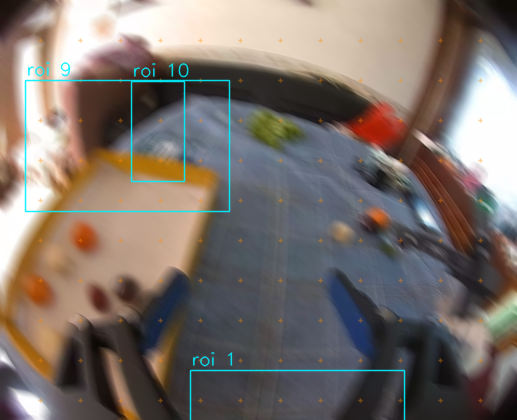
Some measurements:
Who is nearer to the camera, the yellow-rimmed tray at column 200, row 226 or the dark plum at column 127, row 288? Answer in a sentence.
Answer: Of the yellow-rimmed tray at column 200, row 226 and the dark plum at column 127, row 288, the one in front from the camera's view is the dark plum.
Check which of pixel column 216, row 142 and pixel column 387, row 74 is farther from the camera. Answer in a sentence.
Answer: Of pixel column 216, row 142 and pixel column 387, row 74, the more remote from the camera is pixel column 387, row 74.
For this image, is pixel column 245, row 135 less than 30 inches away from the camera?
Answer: Yes
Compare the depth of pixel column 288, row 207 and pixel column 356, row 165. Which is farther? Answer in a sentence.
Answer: Checking pixel column 288, row 207 against pixel column 356, row 165, the farther from the camera turns out to be pixel column 356, row 165.
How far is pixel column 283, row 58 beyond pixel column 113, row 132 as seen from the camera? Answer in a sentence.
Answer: Compared with pixel column 113, row 132, pixel column 283, row 58 is farther from the lens by 10.7 inches.
